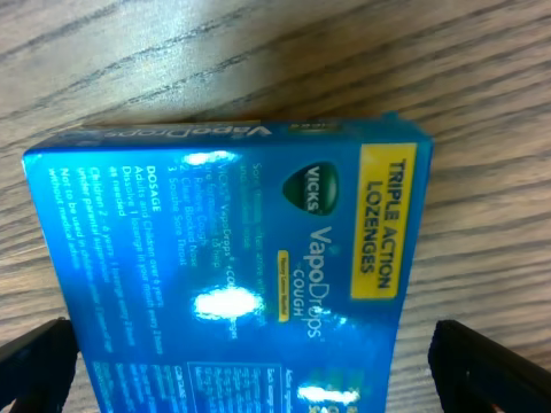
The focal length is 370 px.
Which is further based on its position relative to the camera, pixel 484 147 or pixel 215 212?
pixel 484 147

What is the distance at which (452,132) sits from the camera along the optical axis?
3.95 inches

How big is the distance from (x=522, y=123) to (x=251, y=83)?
71 millimetres

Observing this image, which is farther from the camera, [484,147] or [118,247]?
[484,147]

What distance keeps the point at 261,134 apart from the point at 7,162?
0.245 ft

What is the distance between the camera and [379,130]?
80 millimetres

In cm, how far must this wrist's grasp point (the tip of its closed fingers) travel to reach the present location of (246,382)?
1.1

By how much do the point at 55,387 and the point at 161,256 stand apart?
42mm

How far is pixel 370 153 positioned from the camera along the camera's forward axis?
7.3 cm

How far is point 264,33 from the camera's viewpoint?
8.8cm

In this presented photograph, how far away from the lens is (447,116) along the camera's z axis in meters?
0.10

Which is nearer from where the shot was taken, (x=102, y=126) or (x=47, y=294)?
(x=102, y=126)

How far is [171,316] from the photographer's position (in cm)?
8.7

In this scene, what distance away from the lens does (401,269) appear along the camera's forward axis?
83mm

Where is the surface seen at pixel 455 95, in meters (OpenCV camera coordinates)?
(0.045, -0.028, 0.096)

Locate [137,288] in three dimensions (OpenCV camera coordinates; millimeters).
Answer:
(-32, 19, 84)

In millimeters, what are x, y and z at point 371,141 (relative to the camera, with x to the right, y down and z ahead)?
(18, -12, 72)

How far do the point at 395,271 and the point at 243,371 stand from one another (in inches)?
1.79

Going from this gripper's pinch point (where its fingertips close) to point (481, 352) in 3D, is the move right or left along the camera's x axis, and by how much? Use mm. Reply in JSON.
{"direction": "right", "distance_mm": 48}

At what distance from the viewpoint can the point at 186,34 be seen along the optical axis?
0.09 m

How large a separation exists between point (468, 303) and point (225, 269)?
86 mm

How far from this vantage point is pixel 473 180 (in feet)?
0.35

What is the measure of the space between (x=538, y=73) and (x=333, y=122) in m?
0.05

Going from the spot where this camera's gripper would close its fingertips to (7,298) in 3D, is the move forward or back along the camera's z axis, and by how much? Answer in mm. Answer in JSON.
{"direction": "forward", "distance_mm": 22}

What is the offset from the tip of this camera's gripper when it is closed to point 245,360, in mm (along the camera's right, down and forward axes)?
(0, 4, -2)
